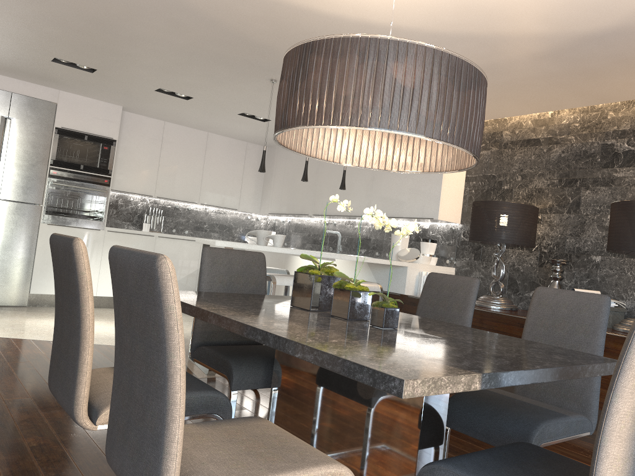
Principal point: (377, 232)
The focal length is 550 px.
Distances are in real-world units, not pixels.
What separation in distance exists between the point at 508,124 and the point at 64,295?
180 inches

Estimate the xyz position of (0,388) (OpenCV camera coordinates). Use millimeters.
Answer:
(-2188, 907, 3163)

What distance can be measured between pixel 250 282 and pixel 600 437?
2142mm

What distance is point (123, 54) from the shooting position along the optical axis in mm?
4712

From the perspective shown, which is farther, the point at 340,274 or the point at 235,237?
the point at 235,237

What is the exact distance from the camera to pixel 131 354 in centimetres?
124

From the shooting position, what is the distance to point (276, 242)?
14.8 ft

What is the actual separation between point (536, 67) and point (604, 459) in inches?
130

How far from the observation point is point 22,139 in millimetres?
6049

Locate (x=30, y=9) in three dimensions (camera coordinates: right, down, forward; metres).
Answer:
(-2.51, -1.61, 3.95)

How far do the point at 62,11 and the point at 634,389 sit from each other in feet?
14.3

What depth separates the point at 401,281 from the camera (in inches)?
210

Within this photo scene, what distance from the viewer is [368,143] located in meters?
2.00

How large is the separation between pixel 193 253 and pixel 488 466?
21.6 ft

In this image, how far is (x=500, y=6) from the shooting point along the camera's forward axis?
3.08m

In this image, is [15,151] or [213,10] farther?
[15,151]

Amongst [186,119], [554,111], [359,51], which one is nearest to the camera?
[359,51]

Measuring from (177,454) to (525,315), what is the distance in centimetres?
372

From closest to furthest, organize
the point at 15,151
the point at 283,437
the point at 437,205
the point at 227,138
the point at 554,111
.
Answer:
the point at 283,437 → the point at 554,111 → the point at 437,205 → the point at 15,151 → the point at 227,138

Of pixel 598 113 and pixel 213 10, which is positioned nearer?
pixel 213 10

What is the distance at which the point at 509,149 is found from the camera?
5419 millimetres

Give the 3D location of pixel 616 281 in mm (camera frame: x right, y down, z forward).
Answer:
(1959, 402, 4468)

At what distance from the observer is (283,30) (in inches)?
149
